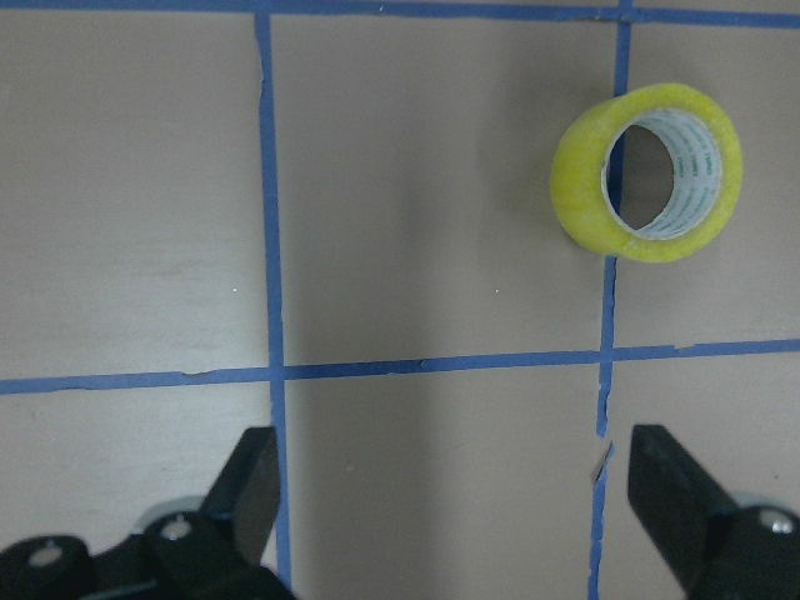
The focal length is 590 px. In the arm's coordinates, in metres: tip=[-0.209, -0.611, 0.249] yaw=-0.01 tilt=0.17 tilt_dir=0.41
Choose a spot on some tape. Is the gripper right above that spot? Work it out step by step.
Tape: pixel (698, 136)
Spot straight below the gripper: (381, 307)
Gap right in the picture ≈ 0.196 m
Gap up in the picture ≈ 0.107 m
Picture right, in the arm's axes = (cos(yaw), sin(yaw)) = (cos(-0.01), sin(-0.01)) = (1.000, -0.010)
Picture up, in the arm's axes = (-sin(yaw), cos(yaw)) = (0.010, 1.000)
Move = gap right × picture right + gap up × picture up = 0.196 × (1.000, -0.010) + 0.107 × (0.010, 1.000) = (0.197, 0.105) m
Goal = tip + move = (-0.209, -0.611) + (0.197, 0.105) = (-0.012, -0.506) m
Distance to move = √(0.197² + 0.105²) = 0.223 m
Lined up (within 0.02 m)? 0.223 ≥ 0.02, so no
